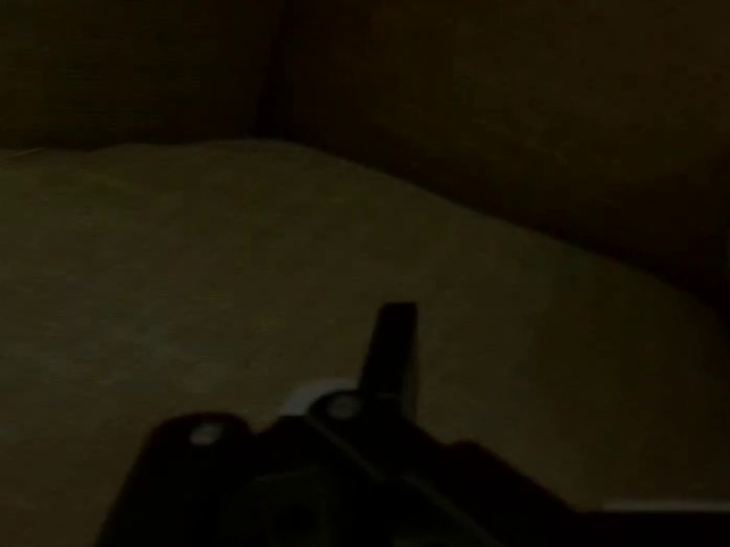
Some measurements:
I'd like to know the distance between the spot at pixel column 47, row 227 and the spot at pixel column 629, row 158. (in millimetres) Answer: 386 millimeters
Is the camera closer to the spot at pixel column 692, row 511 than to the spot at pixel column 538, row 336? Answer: Yes
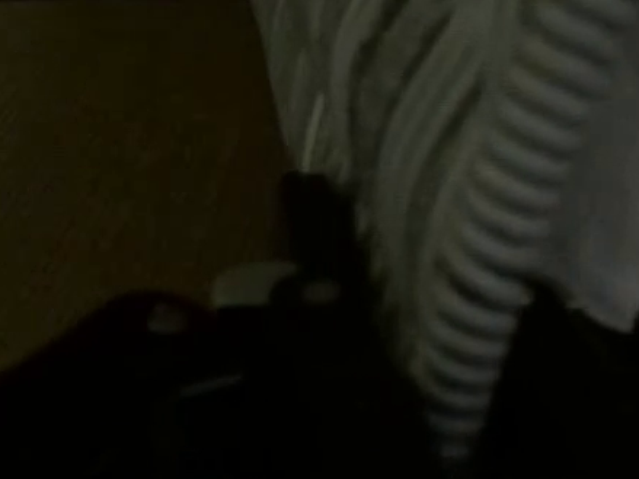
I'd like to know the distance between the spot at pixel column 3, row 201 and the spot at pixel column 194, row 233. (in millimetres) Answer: 65 millimeters
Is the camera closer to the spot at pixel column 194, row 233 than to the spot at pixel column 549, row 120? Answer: No
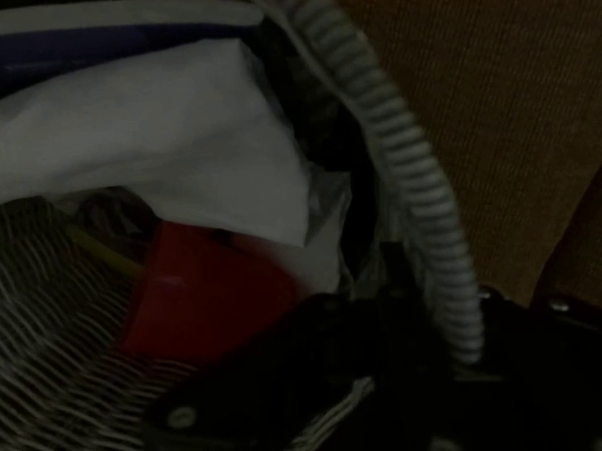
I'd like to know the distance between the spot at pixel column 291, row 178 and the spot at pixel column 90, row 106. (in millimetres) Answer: 92 millimeters
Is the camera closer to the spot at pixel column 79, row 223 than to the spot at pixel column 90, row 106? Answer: No
